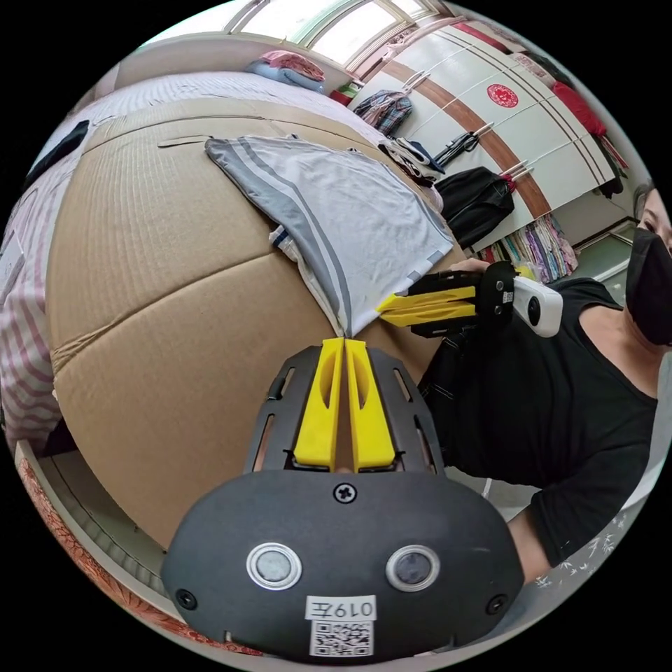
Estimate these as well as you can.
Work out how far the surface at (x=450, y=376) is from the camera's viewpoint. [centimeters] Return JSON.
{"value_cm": 33.8}

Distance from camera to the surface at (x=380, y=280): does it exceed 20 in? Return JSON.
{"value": false}

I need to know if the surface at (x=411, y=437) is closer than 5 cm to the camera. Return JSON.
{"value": false}

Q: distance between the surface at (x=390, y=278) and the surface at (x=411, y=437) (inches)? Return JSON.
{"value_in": 11.4}

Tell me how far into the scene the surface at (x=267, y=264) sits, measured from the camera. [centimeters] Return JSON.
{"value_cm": 19.8}

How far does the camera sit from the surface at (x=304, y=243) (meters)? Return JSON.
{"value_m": 0.205}

